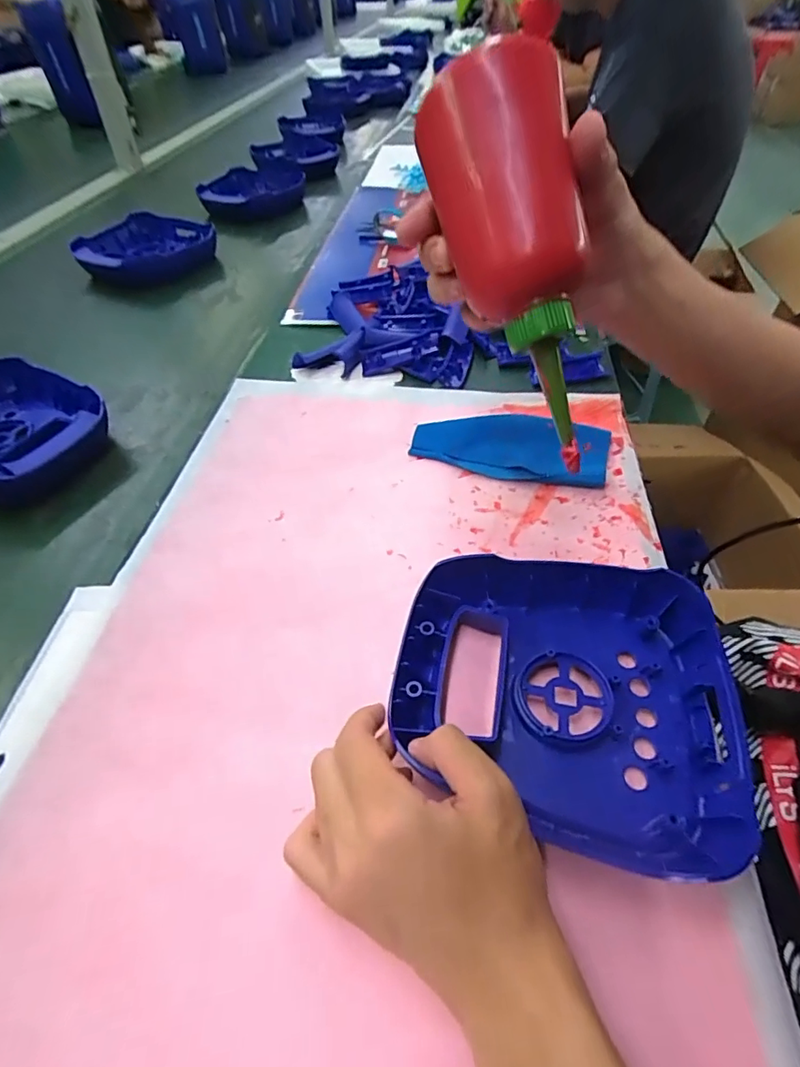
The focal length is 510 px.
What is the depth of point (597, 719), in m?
0.268
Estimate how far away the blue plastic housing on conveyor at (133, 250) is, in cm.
74.4
